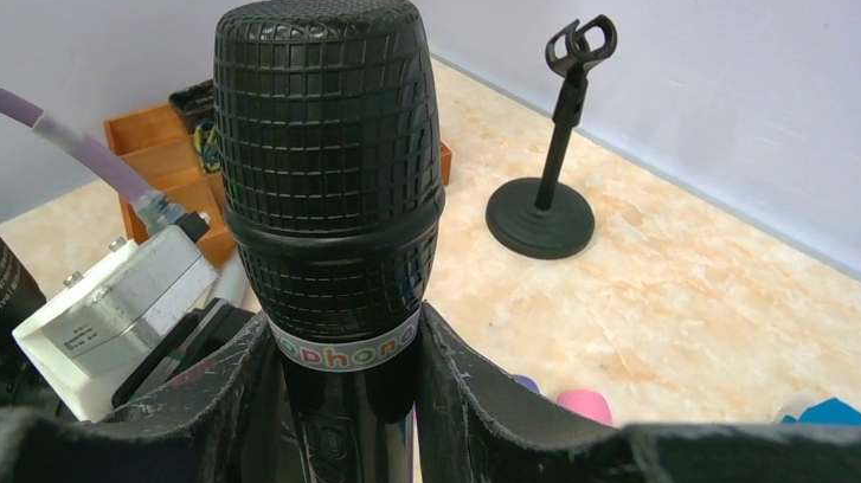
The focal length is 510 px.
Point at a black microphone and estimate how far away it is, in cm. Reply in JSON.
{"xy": [326, 87], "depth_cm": 7.2}
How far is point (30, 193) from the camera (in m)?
0.630
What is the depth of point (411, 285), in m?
0.098
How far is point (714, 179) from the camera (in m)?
0.587
